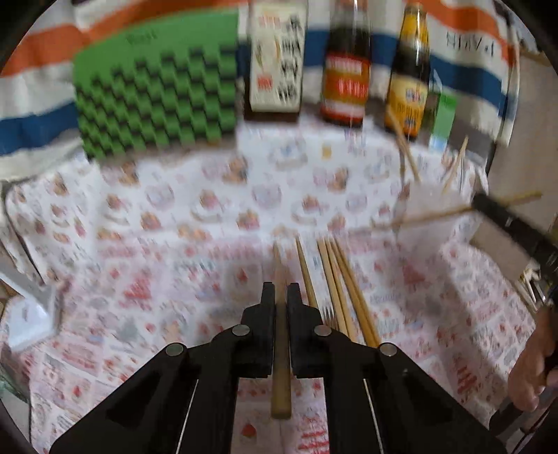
**which is deeper pixel (170,341) or pixel (431,184)
a. pixel (170,341)
b. pixel (431,184)**
b

**what is the distance from camera to pixel (97,252) minus the distance to pixel (415,315)
a. 84mm
b. 42mm
c. 168mm
d. 338mm**
b

**What's the straight distance from pixel (415,315) over to pixel (411,112)?
a. 162mm
b. 470mm
c. 276mm
d. 803mm**
c

**Relative to the camera, is pixel (354,185) nearer than pixel (331,84)?
a. Yes
b. No**
b

